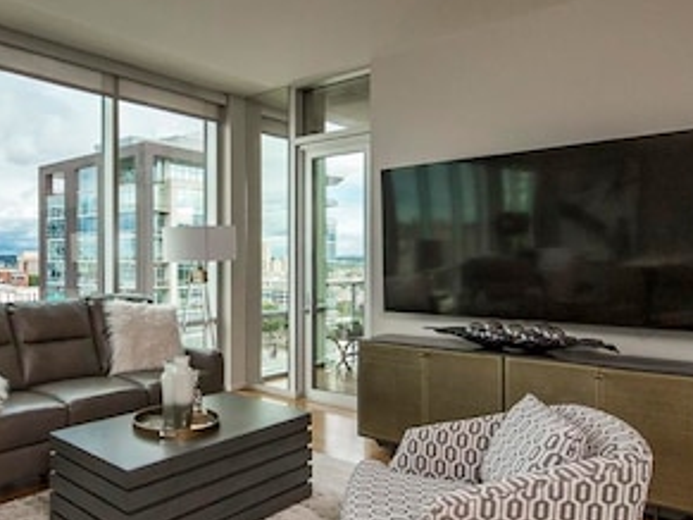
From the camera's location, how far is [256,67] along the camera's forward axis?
4693 mm

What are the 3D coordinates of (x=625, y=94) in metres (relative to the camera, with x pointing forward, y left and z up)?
(3.77, -1.37, 0.86)

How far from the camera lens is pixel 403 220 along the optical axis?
4.30 meters

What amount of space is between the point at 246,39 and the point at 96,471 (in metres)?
2.96

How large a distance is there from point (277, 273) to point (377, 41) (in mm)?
2162

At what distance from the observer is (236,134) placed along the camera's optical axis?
5480 mm

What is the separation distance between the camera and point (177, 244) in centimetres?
443

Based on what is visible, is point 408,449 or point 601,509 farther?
point 408,449

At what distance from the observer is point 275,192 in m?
5.59

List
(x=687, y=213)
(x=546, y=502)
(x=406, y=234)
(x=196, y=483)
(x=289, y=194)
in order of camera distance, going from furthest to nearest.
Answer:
(x=289, y=194) > (x=406, y=234) > (x=687, y=213) > (x=196, y=483) > (x=546, y=502)

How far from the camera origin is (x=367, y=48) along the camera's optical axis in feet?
14.5

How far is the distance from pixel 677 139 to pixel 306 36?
210cm

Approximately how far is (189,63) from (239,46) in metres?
0.53

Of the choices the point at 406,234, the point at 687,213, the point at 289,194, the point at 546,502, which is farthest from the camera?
the point at 289,194

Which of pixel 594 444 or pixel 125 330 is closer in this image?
pixel 594 444

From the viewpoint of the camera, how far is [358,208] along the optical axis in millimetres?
4913

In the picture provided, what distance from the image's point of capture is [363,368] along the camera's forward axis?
13.1ft

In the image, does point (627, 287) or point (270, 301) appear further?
point (270, 301)

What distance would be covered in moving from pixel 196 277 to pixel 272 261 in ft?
2.42

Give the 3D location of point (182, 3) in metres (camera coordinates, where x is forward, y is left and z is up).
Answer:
(3.40, 0.95, 1.45)

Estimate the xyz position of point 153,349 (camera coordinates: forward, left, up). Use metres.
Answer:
(3.73, 1.24, -0.57)

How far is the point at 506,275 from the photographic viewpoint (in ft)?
12.8

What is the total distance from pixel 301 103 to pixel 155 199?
1.46 metres
